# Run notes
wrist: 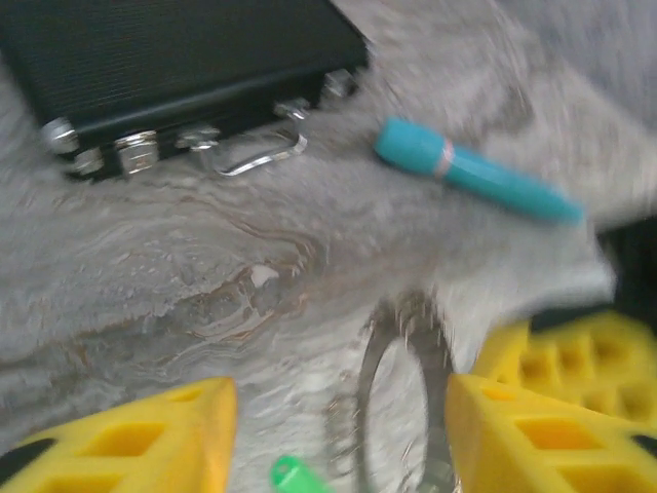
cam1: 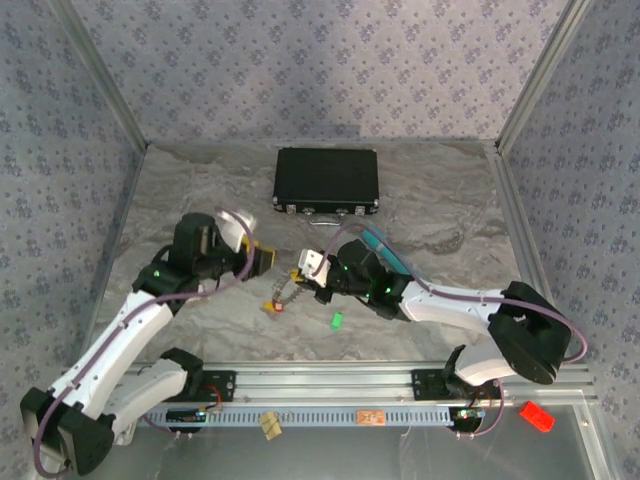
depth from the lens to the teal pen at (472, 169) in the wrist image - 39.8 cm.
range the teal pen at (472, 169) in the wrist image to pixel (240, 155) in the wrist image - 22.5 cm.
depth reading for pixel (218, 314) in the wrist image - 29.9 cm.
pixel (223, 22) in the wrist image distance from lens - 35.5 cm.
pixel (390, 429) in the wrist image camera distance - 29.2 cm.
